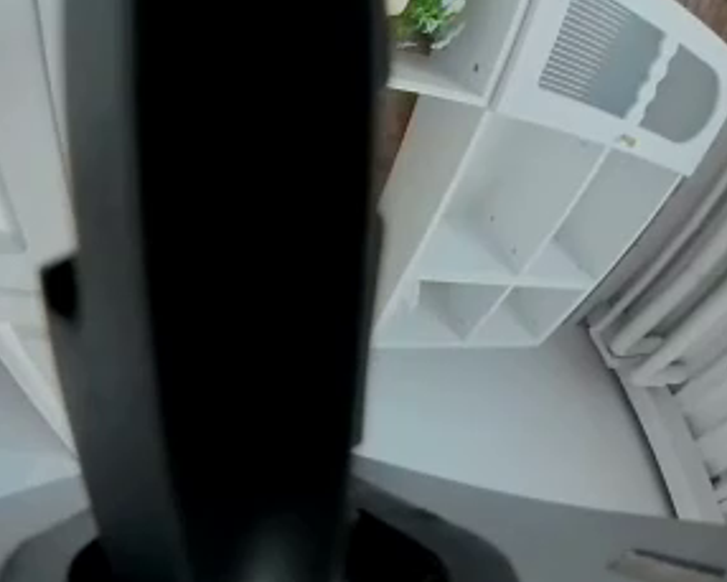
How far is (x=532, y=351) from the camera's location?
1.63m

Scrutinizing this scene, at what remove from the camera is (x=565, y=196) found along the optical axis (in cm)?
87.4

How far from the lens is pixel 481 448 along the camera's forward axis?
1.27 meters

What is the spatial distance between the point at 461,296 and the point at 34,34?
1247 millimetres

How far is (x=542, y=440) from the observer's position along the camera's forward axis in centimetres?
138.6

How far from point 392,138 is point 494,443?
1.04 meters

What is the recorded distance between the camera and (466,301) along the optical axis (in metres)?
1.24

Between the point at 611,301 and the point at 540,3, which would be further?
the point at 611,301

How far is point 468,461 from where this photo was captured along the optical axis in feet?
4.01

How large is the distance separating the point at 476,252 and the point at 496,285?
0.13 m

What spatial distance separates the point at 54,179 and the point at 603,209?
1296 mm

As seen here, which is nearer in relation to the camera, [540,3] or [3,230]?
[3,230]

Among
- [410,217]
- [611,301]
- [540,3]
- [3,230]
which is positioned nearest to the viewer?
[3,230]

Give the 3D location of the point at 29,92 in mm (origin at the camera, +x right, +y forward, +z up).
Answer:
(-177, 141, 111)

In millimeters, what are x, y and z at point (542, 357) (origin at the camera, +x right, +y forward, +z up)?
(768, 1642, -280)

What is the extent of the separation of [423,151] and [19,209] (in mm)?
779

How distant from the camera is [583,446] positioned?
1.45m

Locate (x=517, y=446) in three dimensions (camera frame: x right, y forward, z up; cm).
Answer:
(55.6, 133.2, -54.1)

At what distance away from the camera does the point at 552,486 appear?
129.0cm

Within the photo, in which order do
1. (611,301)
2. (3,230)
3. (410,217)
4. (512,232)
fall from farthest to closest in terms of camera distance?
(611,301)
(512,232)
(410,217)
(3,230)

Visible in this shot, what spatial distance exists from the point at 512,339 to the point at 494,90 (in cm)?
94.2

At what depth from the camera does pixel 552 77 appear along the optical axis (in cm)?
59.8

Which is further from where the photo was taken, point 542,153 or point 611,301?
point 611,301
